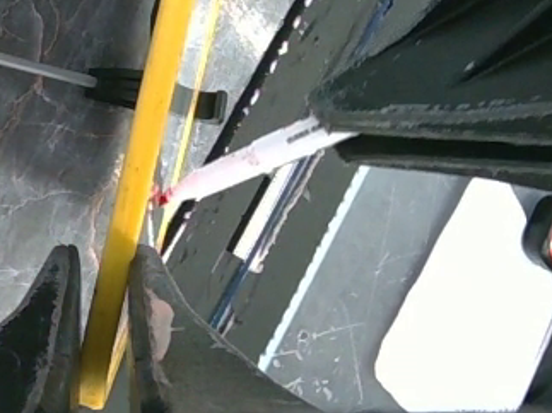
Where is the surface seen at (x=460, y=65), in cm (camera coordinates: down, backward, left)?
(-3.4, -18.8, -4.2)

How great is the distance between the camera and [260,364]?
463mm

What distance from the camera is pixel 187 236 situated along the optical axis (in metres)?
0.387

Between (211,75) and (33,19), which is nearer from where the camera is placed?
(33,19)

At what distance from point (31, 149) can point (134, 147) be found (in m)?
0.186

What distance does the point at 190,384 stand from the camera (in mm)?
82

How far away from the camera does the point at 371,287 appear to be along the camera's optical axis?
54.4cm

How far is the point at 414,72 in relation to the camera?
19.2 centimetres

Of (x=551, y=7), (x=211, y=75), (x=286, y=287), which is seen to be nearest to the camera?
(x=551, y=7)

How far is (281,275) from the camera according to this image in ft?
1.487

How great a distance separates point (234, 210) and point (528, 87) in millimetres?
249

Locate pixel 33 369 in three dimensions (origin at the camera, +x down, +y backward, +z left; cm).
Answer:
(1.9, -8.3, 2.8)

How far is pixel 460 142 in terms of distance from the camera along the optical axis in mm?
195

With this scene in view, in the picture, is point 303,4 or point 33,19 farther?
point 303,4

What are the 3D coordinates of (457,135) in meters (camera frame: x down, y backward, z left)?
(-0.017, -0.185, -0.041)

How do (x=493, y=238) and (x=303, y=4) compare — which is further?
(x=493, y=238)

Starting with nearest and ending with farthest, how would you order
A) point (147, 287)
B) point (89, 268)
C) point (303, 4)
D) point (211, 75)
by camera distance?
point (147, 287) → point (89, 268) → point (211, 75) → point (303, 4)

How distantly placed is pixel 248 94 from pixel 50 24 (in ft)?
0.439

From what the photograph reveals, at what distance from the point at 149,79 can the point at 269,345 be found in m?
0.354

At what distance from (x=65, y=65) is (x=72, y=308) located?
21.3 centimetres

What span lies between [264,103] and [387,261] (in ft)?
0.623

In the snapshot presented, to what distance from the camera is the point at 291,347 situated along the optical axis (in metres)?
0.482

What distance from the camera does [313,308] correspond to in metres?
0.493
